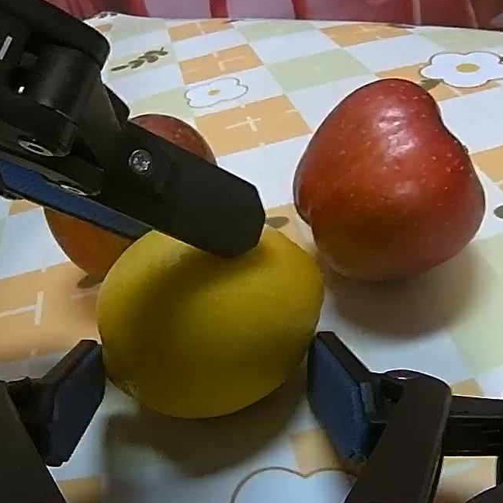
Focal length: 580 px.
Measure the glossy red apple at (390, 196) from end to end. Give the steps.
Real size ≈ 5.9 cm
Edge pixels: (341, 101), (428, 269)
Size in the image = √((428 − 341)² + (269 − 101)²) = 189 px
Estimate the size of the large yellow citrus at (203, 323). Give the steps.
Real size ≈ 5.1 cm
Edge pixels: (98, 327), (318, 320)
Size in the image = √((318 − 98)² + (327 − 320)²) = 220 px
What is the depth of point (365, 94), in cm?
17.9
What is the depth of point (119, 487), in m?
0.15
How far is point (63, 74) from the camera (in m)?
0.08
